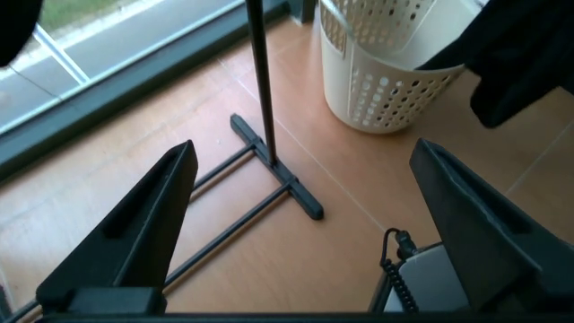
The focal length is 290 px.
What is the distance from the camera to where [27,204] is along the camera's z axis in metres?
0.819

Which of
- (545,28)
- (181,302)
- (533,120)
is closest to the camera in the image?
(545,28)

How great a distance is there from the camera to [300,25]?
1.157 m

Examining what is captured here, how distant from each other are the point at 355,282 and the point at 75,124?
880 mm

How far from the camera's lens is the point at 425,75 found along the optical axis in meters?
0.615

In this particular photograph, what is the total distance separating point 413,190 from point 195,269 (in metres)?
0.594

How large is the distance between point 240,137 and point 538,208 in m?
0.820

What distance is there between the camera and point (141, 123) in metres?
0.923

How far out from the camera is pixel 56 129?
2.700 ft

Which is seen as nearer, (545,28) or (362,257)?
(545,28)

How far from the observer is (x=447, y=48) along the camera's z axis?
614 millimetres

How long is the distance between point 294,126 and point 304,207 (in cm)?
28.2

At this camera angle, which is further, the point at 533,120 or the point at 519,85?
the point at 533,120

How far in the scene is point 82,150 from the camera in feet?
2.888

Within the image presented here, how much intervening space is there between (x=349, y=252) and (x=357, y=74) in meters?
0.422

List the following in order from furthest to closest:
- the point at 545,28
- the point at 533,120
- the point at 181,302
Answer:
1. the point at 533,120
2. the point at 181,302
3. the point at 545,28

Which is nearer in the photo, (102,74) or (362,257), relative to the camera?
(362,257)

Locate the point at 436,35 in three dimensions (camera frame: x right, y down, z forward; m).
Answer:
(0.440, -0.364, 0.838)

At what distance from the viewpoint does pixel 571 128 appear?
845mm

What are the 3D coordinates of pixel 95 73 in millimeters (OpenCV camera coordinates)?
(-599, -280, 920)

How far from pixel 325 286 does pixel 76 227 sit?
2.217 ft

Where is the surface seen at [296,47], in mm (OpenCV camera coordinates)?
(47, -443, 1131)

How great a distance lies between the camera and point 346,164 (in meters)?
0.830
